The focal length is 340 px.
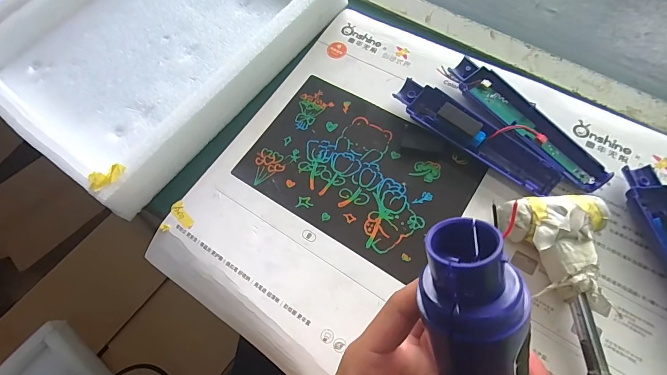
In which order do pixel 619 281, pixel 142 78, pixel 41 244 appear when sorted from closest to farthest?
pixel 619 281
pixel 142 78
pixel 41 244

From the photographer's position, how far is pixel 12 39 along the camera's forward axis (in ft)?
1.351

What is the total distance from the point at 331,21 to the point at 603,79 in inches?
12.03

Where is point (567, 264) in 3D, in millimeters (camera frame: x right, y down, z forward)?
(179, 59, 263)

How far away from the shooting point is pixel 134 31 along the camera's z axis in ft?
1.350

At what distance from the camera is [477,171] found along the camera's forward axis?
331 millimetres

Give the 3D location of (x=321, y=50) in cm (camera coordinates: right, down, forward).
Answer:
(-1.4, -16.2, 40.6)

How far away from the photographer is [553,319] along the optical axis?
10.87 inches

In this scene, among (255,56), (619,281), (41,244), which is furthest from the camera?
(41,244)

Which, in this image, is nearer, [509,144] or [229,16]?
[509,144]

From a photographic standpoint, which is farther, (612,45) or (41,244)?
(41,244)

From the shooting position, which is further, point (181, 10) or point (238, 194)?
point (181, 10)

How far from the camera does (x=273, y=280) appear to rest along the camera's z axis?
1.004 ft

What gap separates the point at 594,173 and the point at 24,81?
0.605m

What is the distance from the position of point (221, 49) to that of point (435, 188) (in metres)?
0.283

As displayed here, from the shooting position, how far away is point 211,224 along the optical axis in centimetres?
32.9

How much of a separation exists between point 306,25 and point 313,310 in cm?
30.2

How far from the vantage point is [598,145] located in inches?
13.00

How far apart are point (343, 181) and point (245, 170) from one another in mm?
101

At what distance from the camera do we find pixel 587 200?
0.283 metres

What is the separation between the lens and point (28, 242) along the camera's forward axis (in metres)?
1.053

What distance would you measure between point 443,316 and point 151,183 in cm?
29.9

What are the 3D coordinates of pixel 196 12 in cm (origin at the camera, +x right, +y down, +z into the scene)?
(-16.6, -21.4, 41.9)
